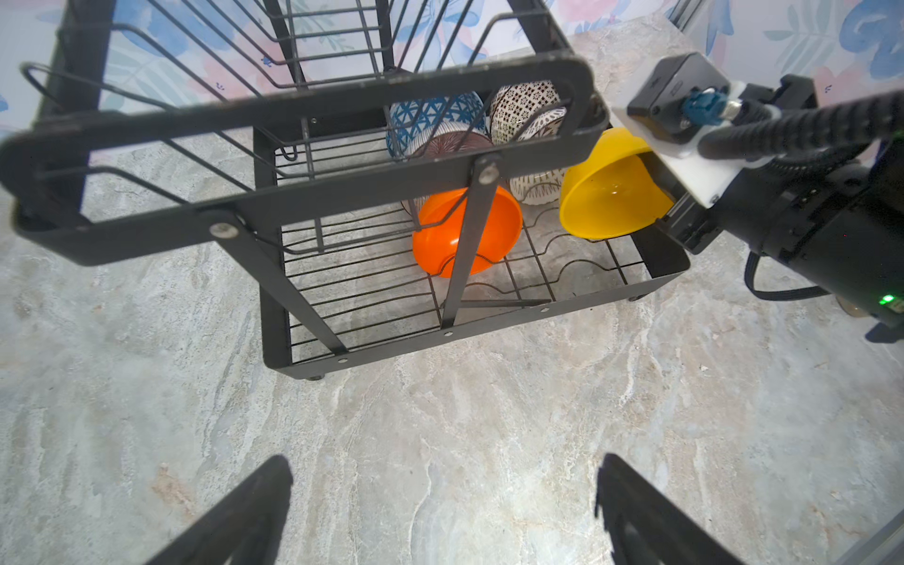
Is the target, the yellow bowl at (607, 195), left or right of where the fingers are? Right
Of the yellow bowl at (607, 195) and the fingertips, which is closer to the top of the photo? The yellow bowl at (607, 195)
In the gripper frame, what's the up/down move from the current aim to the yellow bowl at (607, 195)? 27mm up
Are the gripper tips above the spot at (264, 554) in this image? Yes
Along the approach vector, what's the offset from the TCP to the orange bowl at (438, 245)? 250mm
